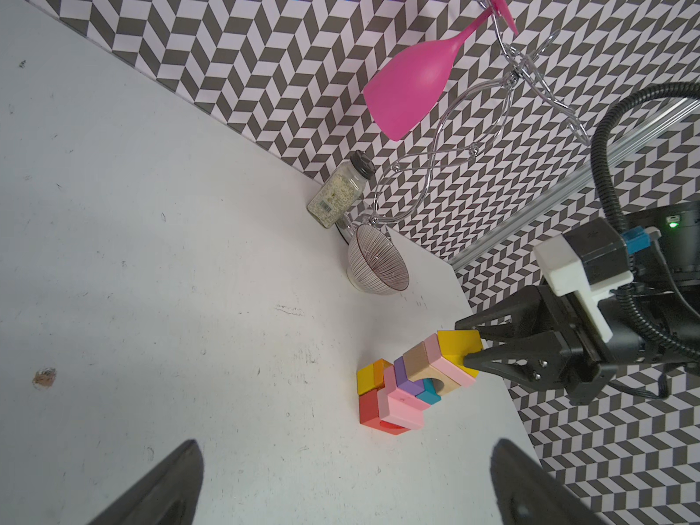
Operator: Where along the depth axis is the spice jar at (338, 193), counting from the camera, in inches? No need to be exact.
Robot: 18 in
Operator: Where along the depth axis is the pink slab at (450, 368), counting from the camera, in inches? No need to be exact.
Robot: 12 in
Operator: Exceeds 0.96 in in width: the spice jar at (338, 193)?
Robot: yes
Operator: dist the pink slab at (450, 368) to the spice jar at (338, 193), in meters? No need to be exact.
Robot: 0.28 m
